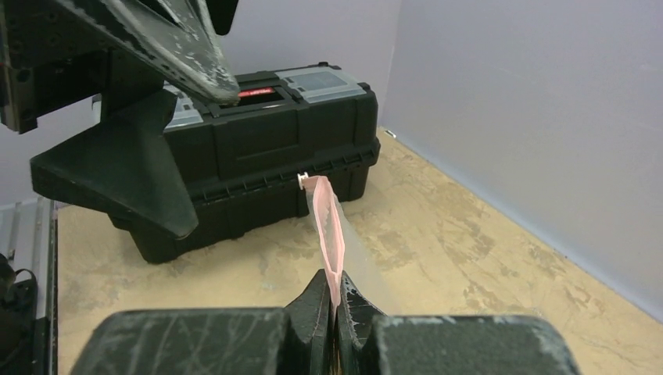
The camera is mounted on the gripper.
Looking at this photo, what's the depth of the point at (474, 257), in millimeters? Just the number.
555
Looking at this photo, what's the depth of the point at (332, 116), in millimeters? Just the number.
516
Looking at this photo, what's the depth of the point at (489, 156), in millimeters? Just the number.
670
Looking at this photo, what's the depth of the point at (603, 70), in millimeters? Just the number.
473
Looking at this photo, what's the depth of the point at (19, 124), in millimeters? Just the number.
151
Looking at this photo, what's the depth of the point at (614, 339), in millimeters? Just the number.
453
